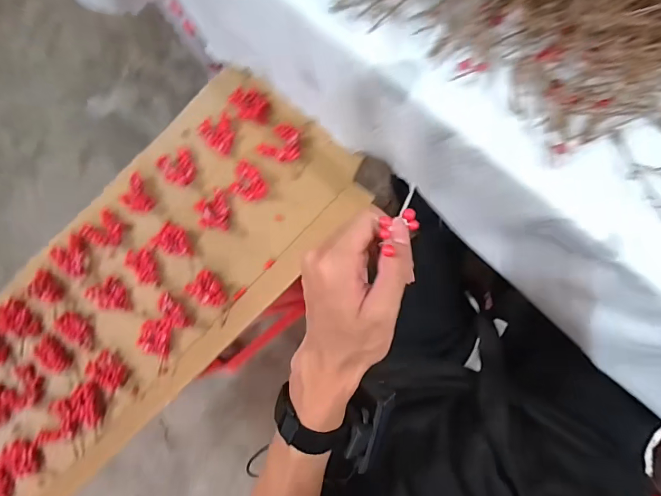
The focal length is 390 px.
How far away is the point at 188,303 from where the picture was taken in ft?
1.904

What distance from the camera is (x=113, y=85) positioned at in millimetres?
1174

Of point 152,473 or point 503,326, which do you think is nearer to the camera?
point 503,326

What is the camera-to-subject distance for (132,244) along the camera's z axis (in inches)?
23.60

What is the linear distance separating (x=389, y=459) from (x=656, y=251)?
0.289 metres

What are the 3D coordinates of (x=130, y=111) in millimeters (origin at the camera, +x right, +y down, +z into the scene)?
(-625, -428, 1211)

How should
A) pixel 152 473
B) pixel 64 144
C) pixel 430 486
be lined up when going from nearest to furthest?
pixel 430 486
pixel 152 473
pixel 64 144

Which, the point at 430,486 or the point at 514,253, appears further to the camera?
the point at 514,253

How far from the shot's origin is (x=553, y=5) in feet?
0.988

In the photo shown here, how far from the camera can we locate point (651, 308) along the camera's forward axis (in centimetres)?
30.5

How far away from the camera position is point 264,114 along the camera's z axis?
1.977 ft

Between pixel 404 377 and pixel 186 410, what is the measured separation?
0.842 metres

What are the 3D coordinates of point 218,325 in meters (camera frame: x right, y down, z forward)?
(-0.168, 0.116, 0.579)

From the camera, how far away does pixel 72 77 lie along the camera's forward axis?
118.6 centimetres

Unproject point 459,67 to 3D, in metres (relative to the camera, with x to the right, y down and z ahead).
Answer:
(0.105, -0.147, 0.315)

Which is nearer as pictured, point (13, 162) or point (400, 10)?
point (400, 10)

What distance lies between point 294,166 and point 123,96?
907 millimetres

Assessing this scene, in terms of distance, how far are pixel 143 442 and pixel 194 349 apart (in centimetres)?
69.2

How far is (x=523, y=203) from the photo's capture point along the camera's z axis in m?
0.328

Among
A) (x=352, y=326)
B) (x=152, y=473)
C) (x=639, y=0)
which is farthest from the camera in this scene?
(x=152, y=473)

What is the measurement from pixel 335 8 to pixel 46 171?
1228 millimetres

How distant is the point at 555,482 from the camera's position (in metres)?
0.379

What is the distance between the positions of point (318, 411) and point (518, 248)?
258 millimetres
